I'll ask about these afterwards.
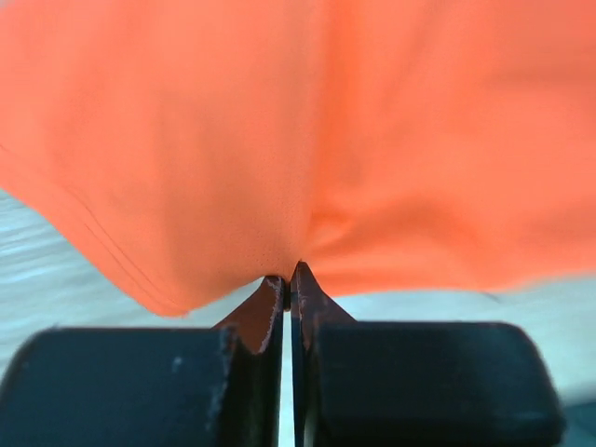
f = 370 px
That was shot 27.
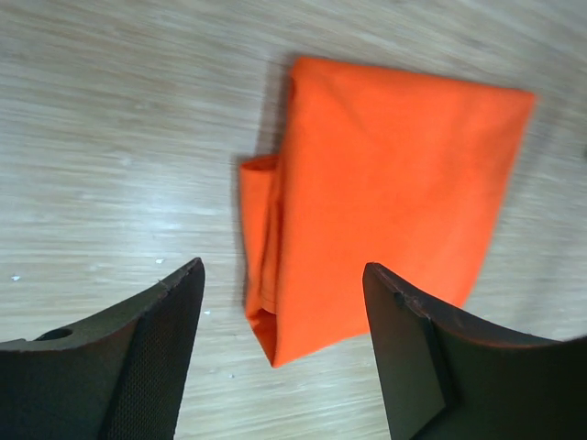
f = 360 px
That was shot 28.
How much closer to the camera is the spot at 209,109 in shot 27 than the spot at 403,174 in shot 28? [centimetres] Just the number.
9.1

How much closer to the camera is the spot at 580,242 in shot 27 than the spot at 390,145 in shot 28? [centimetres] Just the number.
4.3

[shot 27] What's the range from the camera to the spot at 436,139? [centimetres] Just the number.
18.2

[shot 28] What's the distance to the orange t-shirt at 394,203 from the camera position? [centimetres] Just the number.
26.6

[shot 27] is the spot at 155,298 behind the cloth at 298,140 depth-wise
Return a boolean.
true

